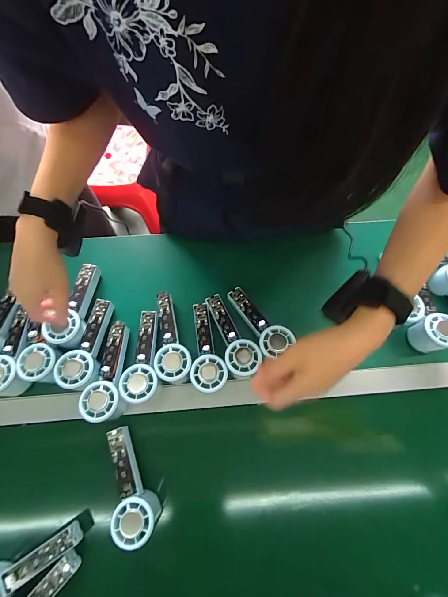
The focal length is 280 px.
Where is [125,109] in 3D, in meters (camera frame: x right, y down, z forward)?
(-0.081, -0.155, 0.228)

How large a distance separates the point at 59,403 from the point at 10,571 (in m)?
0.473

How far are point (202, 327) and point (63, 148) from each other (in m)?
0.302

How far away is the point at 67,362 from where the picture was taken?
0.422 metres

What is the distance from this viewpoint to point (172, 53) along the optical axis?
0.552 feet

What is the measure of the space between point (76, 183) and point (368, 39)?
0.315 metres

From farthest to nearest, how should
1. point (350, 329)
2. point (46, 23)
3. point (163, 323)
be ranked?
1. point (163, 323)
2. point (350, 329)
3. point (46, 23)

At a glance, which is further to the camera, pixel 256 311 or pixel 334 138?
pixel 256 311

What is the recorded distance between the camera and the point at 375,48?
0.145 m

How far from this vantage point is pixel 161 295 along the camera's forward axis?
0.483m

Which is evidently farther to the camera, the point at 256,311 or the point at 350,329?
the point at 256,311

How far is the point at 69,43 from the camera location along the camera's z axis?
7.08 inches

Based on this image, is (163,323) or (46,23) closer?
(46,23)

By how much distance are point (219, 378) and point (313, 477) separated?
1.027 m

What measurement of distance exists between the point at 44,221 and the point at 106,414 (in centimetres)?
27.1

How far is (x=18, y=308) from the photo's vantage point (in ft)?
1.547

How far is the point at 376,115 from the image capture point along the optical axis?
0.160m

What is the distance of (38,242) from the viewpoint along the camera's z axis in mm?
324

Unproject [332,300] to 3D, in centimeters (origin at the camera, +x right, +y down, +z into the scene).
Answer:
(13.1, 0.2, 33.9)

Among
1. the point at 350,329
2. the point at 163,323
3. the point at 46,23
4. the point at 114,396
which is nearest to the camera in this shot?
the point at 46,23

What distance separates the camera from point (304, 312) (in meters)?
0.492

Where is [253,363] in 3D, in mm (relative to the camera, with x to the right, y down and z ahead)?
(46, 100, 432)

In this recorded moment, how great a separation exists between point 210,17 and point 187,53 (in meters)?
0.022
